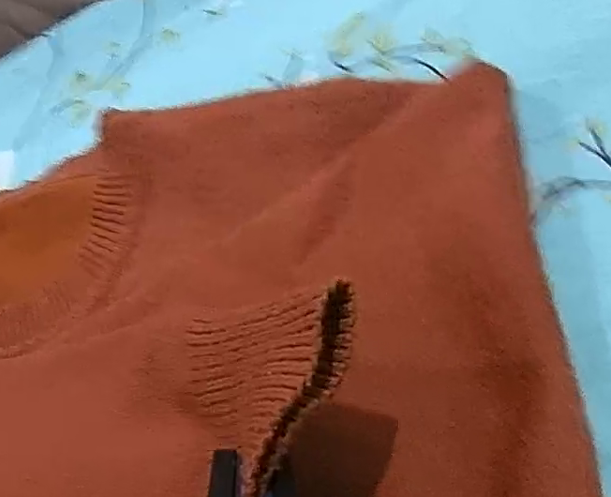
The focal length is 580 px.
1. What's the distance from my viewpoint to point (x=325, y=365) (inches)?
Close to 4.7 in.
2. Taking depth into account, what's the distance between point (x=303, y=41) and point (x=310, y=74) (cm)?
I get 2.7 cm.
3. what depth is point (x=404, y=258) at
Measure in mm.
About 167 mm.
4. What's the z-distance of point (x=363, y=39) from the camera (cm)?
Close to 24.1 cm.
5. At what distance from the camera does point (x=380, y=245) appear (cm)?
It's 17.4 cm away.
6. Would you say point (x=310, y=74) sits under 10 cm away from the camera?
nope
